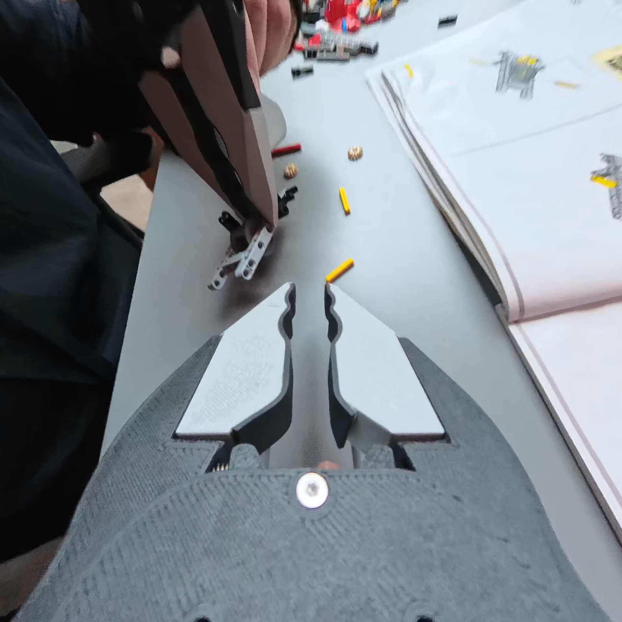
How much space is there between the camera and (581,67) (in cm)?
18.6

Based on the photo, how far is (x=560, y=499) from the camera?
11.5 centimetres

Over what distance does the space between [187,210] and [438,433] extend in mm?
279

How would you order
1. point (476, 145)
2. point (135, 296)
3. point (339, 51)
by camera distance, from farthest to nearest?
point (339, 51) → point (135, 296) → point (476, 145)

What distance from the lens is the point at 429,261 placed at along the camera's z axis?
171mm

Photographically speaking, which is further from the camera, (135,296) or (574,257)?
(135,296)

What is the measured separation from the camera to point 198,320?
20.7 centimetres

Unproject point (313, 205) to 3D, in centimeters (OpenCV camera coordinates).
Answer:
(0.2, -8.7, 21.5)

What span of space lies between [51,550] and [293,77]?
152.5 centimetres

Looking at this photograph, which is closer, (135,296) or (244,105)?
(244,105)

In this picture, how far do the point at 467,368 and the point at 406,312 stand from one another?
4.5 centimetres

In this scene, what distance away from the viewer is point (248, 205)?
18.1 cm

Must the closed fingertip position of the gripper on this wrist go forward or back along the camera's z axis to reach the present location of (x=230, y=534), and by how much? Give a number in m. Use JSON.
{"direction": "back", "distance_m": 0.109}

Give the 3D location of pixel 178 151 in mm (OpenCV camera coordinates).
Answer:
(-85, -103, 168)

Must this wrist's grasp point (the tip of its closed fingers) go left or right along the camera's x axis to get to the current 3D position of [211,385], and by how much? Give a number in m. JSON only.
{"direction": "left", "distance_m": 0.029}

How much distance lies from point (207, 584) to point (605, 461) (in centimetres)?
16.2

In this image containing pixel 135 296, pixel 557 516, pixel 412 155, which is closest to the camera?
pixel 557 516

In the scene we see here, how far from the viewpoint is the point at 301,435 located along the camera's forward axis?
6.11 inches

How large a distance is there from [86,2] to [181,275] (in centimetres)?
15.8

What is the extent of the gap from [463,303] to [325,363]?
0.091 m

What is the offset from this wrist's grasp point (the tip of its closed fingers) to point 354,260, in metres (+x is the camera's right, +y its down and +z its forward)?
(0.032, -0.022, 0.034)

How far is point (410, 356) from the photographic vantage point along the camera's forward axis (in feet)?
0.286

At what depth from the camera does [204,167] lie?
16.6 cm

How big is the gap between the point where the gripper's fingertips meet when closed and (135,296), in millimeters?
178

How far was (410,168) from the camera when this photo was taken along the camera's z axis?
0.201m

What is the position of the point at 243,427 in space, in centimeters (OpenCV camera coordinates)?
(-1.7, 2.9, 6.5)

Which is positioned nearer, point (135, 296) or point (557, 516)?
point (557, 516)
